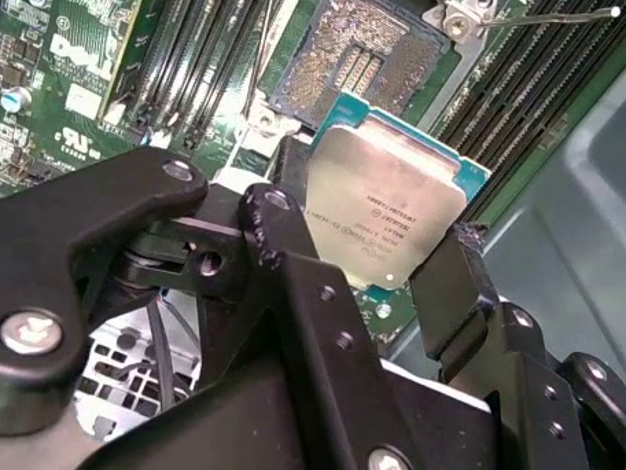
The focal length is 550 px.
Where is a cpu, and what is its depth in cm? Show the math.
Location: (394, 195)
Edge pixels: (307, 162), (441, 239)
Span in pixels = √((441 - 307)² + (239 - 162)²) = 155 px
True span ≈ 4.2 cm
Distance from the camera = focal length × true span / span in pixels = 550 × 4.2 / 155 = 14.9 cm
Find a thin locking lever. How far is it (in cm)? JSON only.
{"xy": [563, 18], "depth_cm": 15.6}
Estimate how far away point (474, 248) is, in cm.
14.5
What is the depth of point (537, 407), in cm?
8.8
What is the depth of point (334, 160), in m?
0.138
